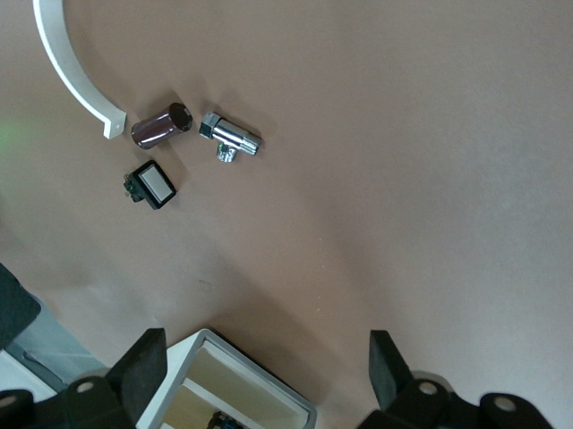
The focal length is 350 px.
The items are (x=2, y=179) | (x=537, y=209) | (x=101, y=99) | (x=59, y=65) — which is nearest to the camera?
(x=537, y=209)

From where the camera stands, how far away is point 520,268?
13.30 inches

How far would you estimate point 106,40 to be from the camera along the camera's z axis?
0.331 metres

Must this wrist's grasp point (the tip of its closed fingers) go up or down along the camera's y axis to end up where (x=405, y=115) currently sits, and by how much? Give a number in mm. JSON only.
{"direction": "up", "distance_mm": 147}

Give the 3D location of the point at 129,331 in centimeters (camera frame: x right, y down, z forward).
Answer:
(-32.7, 23.1, 70.5)

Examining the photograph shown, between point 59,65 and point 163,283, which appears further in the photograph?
point 163,283

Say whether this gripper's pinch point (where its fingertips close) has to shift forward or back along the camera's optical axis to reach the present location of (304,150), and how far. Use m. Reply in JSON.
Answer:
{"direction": "forward", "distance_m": 0.171}

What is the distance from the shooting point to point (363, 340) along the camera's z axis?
19.14 inches

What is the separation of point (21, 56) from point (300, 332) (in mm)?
485

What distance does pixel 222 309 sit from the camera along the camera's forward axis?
0.549 m

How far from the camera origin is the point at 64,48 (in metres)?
0.342

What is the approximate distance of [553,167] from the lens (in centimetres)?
27.4

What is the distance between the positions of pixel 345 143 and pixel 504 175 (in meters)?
0.137

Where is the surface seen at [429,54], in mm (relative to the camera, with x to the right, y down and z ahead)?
(103, -122, 255)

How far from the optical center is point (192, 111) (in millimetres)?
348

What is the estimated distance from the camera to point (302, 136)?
327 millimetres

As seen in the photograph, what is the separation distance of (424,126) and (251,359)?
1.642ft

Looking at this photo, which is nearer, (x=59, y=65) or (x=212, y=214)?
(x=59, y=65)

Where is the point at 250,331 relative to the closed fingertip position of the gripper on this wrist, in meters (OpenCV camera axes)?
(-0.053, 0.121, 0.397)

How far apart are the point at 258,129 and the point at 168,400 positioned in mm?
405

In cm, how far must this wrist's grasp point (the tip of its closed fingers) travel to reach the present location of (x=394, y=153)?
21.5

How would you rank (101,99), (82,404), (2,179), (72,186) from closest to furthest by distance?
(82,404) < (101,99) < (72,186) < (2,179)

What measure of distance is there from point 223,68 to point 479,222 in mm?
276

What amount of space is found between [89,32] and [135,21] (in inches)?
2.26

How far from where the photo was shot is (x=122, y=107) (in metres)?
0.373

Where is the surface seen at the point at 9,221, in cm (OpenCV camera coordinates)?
(-48.1, 0.5, 59.0)
